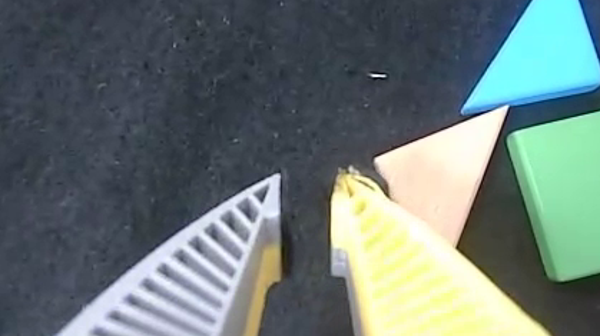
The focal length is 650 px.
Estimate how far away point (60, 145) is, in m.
0.158
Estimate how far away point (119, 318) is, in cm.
9.5
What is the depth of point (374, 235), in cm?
11.5
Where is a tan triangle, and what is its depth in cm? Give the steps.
Location: (440, 173)
Opposite edges: (401, 147), (482, 177)
Apparent size = √((482 - 401)² + (177 - 147)²) = 86 px
Real size ≈ 1.9 cm
Depth = focal length × real size / apparent size = 650 × 1.9 / 86 = 14.4 cm
